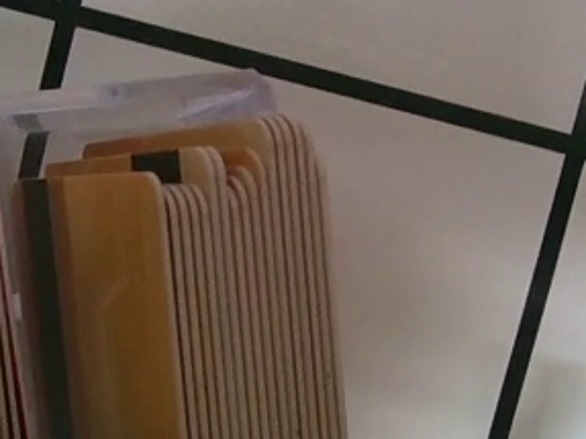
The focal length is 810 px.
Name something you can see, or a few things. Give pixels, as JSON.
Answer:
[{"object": "upright tan plastic credit cards", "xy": [215, 411]}]

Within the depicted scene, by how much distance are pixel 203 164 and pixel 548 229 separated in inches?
3.76

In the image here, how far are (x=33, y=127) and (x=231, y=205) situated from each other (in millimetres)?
84

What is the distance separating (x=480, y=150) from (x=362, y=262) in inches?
1.22

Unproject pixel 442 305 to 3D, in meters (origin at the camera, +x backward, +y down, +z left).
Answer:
(-0.155, 0.016, -0.029)

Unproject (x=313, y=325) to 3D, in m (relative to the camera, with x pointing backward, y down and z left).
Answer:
(-0.083, 0.011, -0.002)

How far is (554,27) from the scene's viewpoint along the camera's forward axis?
150mm

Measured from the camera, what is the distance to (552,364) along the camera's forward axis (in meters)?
0.156

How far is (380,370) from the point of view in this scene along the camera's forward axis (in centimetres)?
15.6

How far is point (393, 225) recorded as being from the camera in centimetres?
15.4

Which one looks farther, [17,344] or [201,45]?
[201,45]

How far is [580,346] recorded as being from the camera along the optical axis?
0.156 meters

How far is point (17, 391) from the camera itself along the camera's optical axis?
0.093 meters

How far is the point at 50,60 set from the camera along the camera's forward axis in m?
0.152

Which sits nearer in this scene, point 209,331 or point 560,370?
point 209,331

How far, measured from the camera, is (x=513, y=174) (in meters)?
0.153

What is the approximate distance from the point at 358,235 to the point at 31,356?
75mm

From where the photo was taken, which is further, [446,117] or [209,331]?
[446,117]
